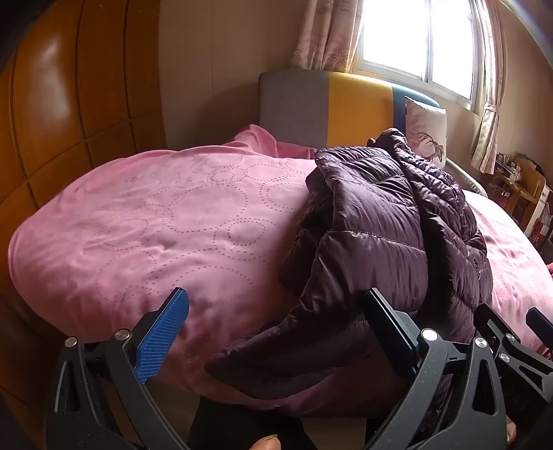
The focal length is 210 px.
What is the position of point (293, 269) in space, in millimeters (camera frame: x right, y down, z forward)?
(20, 41, 230)

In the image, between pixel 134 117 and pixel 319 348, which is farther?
pixel 134 117

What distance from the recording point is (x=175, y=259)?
0.843ft

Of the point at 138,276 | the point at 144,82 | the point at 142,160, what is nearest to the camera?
the point at 138,276

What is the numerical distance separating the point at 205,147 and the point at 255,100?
0.844 meters

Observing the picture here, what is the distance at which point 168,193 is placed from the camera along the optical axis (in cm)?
41.0

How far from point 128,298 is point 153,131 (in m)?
1.431

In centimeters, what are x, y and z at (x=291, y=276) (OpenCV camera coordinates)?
(1.7, 4.9, 23.4)

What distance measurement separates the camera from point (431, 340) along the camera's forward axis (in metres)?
0.059

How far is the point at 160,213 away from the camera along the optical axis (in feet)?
1.138

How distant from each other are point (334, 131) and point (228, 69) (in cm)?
83.8

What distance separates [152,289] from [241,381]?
15.6 centimetres

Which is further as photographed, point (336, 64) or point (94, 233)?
point (336, 64)

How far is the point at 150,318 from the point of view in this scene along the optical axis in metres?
0.080

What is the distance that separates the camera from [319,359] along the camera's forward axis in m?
0.116

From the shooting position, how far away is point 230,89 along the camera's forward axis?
1.180 metres

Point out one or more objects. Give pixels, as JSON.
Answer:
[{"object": "bunched ridge", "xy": [380, 225]}]

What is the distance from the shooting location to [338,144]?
1.062 m
